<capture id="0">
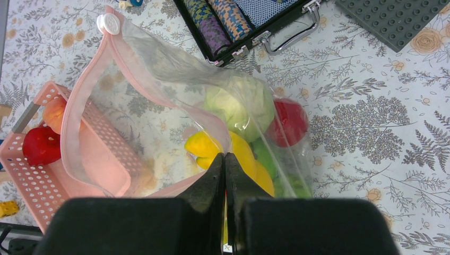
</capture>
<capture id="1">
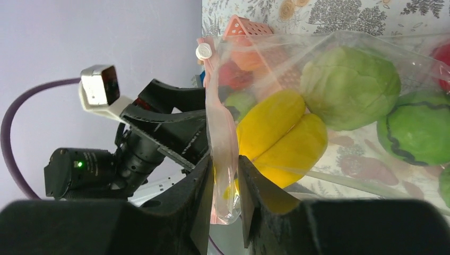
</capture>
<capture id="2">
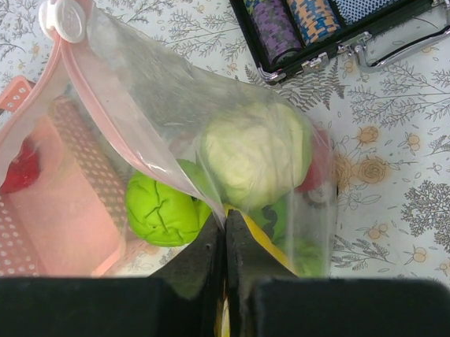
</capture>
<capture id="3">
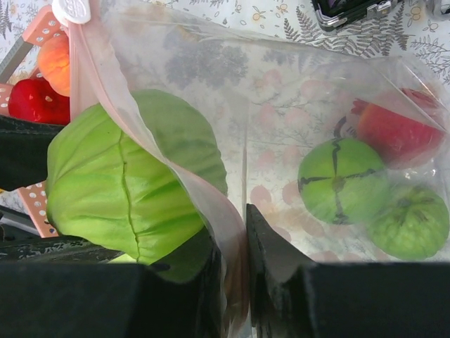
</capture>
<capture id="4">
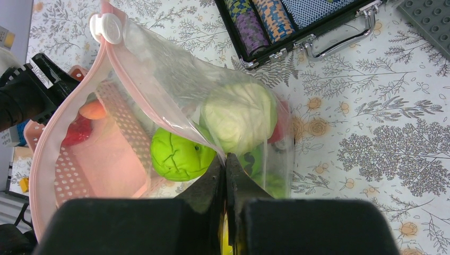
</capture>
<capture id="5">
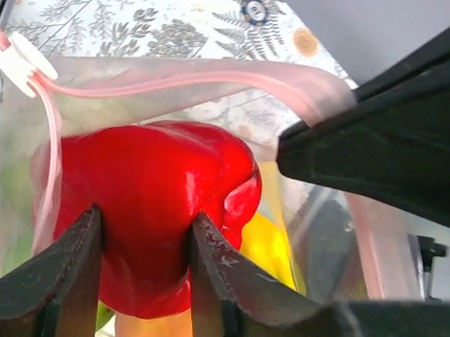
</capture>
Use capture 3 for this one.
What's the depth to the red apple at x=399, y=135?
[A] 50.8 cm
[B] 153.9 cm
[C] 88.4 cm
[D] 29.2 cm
[D]
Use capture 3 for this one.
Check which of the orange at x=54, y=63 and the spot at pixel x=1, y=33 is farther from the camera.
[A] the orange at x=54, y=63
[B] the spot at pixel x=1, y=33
[B]
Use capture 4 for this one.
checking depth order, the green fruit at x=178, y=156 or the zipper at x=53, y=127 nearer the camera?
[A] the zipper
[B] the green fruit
[A]
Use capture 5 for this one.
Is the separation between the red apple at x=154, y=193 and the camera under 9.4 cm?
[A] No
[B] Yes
[A]
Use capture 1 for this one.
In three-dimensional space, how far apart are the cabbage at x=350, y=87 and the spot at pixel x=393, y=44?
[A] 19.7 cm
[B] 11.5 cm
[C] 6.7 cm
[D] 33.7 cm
[B]
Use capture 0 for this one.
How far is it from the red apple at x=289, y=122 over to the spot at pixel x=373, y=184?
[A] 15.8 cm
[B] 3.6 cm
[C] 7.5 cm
[A]
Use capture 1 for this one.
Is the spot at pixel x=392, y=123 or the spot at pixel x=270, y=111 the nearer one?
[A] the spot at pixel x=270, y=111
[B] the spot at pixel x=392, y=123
[A]
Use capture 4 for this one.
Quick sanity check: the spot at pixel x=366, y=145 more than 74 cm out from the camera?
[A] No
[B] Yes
[A]
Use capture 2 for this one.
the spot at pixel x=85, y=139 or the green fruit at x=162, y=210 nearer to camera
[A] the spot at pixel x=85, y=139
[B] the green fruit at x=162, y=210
[B]
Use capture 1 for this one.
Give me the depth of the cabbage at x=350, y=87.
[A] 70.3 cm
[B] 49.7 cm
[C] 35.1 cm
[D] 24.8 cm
[D]
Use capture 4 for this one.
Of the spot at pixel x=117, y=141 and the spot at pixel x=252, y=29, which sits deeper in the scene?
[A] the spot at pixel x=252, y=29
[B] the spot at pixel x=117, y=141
[B]
